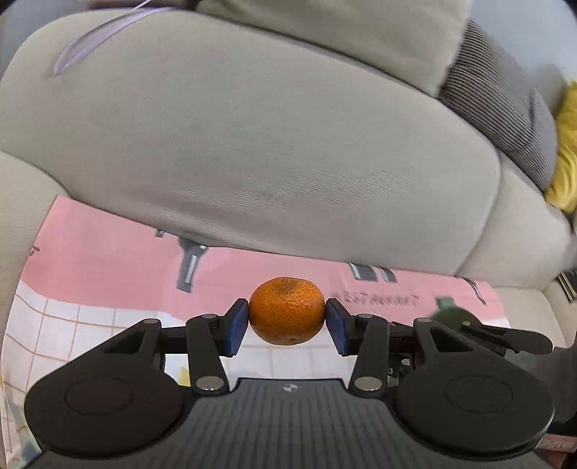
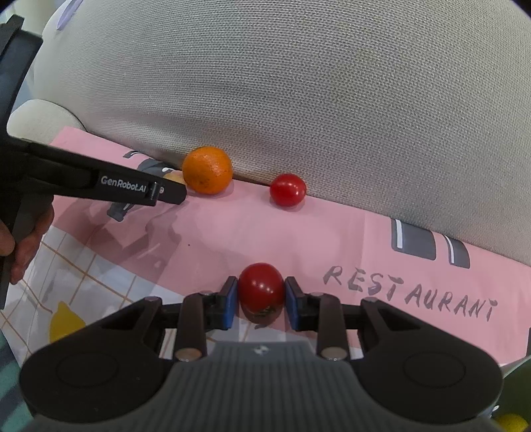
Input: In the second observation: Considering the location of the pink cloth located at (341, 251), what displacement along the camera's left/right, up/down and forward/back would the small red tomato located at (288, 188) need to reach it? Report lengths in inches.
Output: right 1.5 inches, down 2.0 inches, back 1.0 inches
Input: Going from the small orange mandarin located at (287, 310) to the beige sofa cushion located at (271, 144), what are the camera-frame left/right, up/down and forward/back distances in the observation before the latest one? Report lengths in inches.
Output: left 0.8 inches, up 5.9 inches, forward 7.4 inches
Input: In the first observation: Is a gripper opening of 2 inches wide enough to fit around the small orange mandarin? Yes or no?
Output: yes
